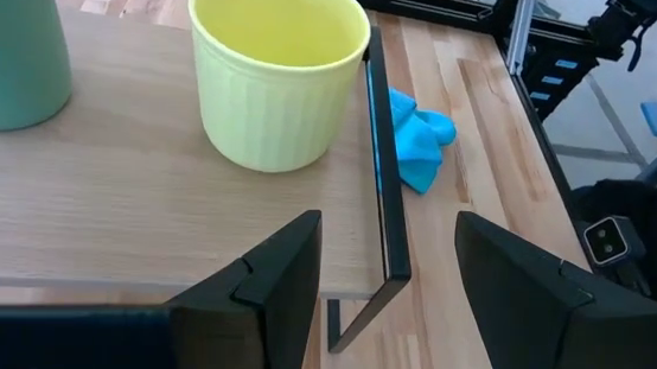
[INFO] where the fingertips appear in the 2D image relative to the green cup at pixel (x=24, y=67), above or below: below
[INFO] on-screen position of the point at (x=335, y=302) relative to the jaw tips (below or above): below
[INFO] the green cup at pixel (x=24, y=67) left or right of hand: left
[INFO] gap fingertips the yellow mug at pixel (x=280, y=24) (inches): 6.3
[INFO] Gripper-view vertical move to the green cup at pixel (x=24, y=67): up
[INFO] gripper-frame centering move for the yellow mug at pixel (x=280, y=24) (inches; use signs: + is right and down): (-2.3, -2.2)
